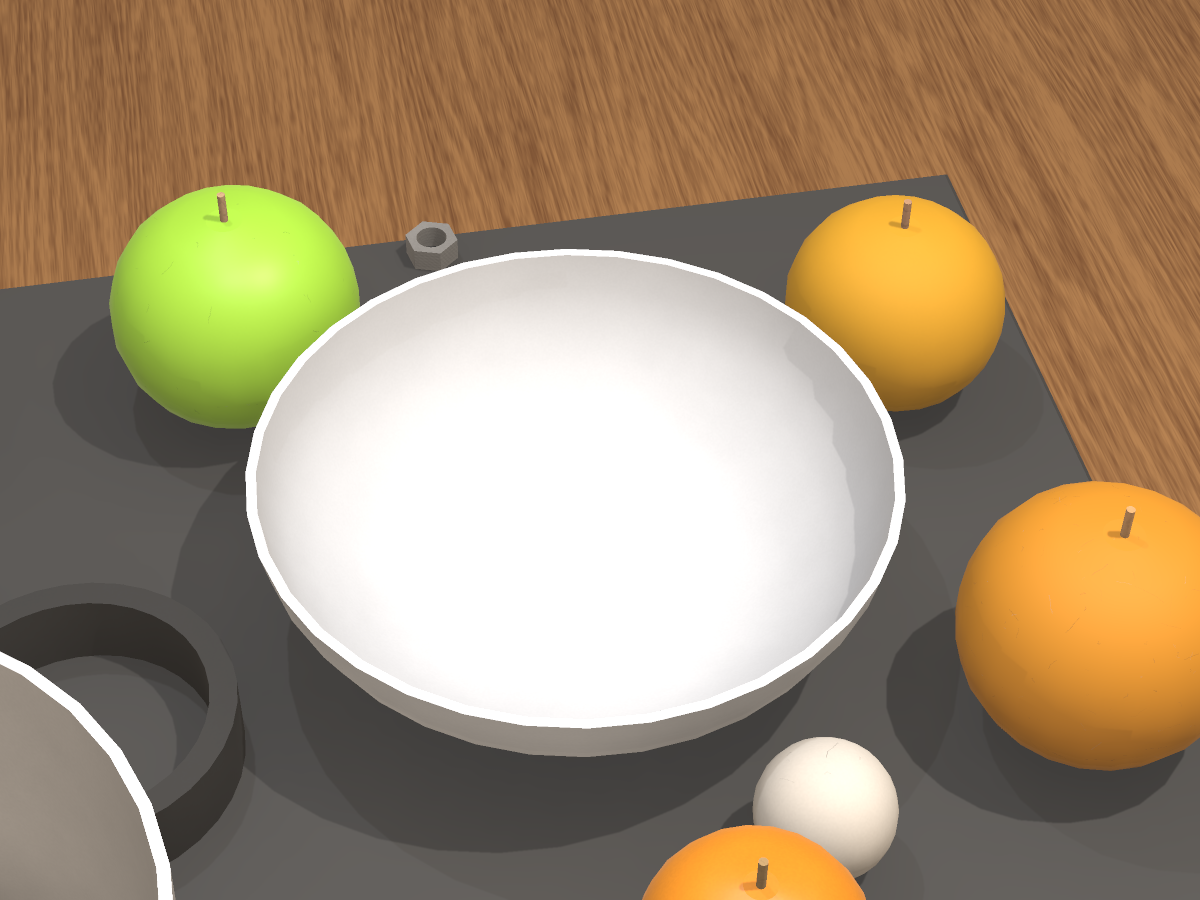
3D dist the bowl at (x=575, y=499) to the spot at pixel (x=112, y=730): 6 in
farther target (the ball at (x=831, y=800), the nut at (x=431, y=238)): the nut
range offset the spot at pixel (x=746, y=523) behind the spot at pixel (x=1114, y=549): 4 in
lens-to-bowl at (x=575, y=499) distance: 30 in
